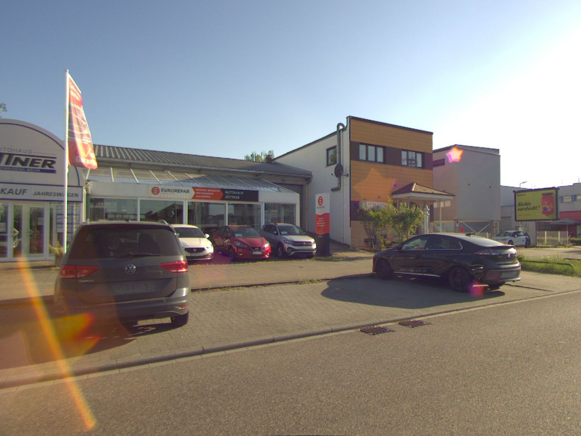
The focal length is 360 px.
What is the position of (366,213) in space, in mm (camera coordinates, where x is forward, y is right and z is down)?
(21856, 4743, -270)

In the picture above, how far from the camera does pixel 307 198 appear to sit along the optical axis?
29087 millimetres

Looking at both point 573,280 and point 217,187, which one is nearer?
point 573,280

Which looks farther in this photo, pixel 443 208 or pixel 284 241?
pixel 443 208

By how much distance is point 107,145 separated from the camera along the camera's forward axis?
2958cm

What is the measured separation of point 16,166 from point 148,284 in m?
11.8

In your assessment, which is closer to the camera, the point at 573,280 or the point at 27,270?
the point at 573,280

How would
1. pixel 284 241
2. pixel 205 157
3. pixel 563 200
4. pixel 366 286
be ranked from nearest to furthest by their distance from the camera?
pixel 366 286 → pixel 284 241 → pixel 205 157 → pixel 563 200

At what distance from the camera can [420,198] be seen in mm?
27419

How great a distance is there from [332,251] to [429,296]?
1171 cm

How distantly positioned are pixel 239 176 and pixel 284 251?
38.7 feet

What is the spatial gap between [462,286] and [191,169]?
20.5 meters

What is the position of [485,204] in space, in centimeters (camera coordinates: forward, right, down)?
(3635, 2048, -139)

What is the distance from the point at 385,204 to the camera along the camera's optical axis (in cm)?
2121

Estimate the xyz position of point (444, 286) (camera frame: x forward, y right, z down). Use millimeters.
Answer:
(9633, 4249, 1808)

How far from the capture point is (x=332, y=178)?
2589 centimetres

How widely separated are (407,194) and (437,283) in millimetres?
15619

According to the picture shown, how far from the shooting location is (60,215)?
14.1m

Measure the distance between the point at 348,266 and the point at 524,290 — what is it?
619cm

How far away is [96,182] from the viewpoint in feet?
55.1

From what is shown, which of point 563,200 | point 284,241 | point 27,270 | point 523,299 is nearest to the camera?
point 523,299

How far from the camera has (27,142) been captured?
13657mm

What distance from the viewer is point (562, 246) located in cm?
2690
